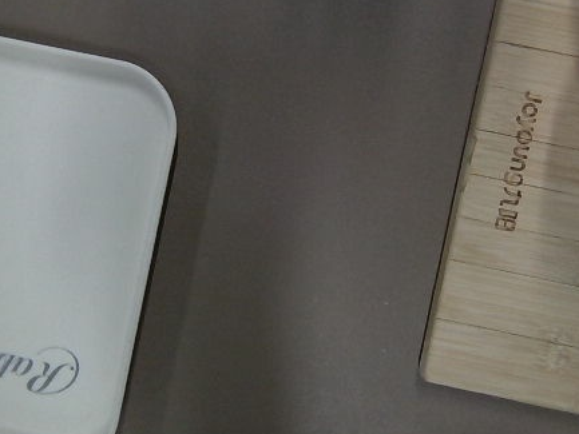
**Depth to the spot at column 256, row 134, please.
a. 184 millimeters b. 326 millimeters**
b

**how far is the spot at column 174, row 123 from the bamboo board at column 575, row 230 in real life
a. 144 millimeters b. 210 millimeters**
b

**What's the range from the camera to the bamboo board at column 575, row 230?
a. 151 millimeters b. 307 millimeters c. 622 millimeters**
b

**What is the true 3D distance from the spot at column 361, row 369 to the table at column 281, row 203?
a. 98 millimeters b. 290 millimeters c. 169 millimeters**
a

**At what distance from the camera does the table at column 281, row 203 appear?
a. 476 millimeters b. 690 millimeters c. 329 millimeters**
c

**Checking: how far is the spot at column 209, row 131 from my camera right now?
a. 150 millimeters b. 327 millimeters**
b

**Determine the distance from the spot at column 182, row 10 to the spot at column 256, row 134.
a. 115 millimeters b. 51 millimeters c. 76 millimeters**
c

